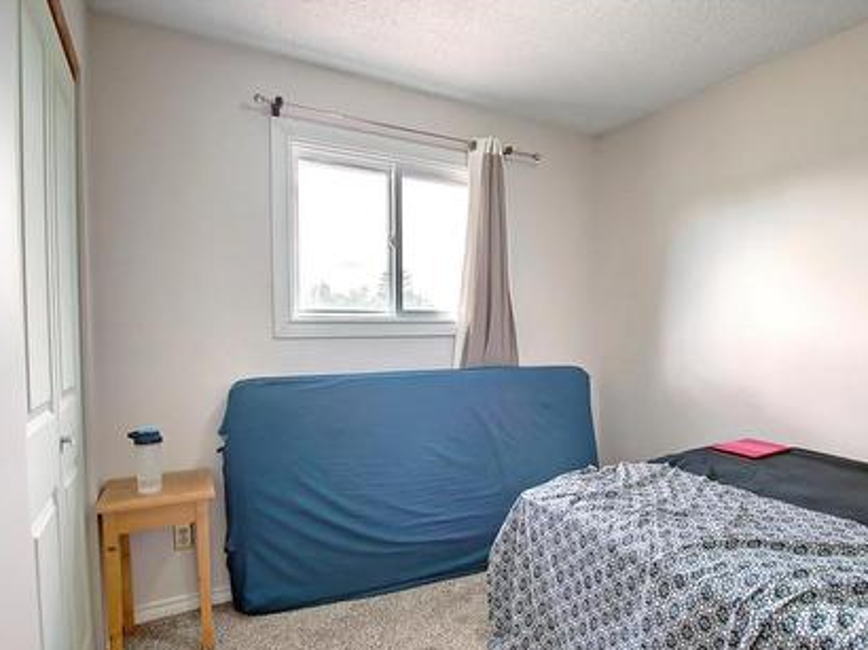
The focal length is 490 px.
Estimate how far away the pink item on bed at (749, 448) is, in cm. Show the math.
Edge pixels: (710, 446), (789, 447)
True span ≈ 35.2 cm
Span in pixels = sqrt((789 - 710)^2 + (447 - 446)^2) = 79 px
Depth = focal length * true span / span in pixels = 490 * 35.2 / 79 = 218.3 cm
